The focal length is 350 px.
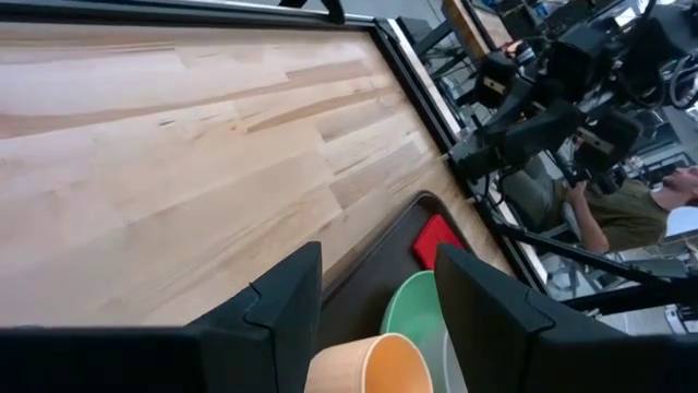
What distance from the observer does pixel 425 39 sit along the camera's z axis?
171.8 cm

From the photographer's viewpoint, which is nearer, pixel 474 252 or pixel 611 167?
pixel 611 167

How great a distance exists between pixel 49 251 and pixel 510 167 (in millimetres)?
724

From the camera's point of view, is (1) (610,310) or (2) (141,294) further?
(1) (610,310)

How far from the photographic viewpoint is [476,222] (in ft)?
2.412

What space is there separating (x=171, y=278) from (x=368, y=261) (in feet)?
0.777

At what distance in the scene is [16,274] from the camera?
22.1 centimetres

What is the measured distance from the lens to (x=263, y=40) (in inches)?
19.10

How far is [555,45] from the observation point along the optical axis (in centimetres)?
38.5

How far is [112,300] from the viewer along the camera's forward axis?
250 mm

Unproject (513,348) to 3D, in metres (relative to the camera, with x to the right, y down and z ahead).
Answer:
(0.030, 0.028, 0.065)

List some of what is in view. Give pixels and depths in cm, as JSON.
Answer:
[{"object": "seated person", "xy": [611, 207], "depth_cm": 185.0}]

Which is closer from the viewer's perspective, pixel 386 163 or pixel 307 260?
pixel 307 260

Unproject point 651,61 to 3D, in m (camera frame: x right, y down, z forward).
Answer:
(0.316, -0.145, 0.368)

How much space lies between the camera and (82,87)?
0.961 feet

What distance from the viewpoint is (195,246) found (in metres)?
0.308

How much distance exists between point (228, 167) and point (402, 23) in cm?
210.5

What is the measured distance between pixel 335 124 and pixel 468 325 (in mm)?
467
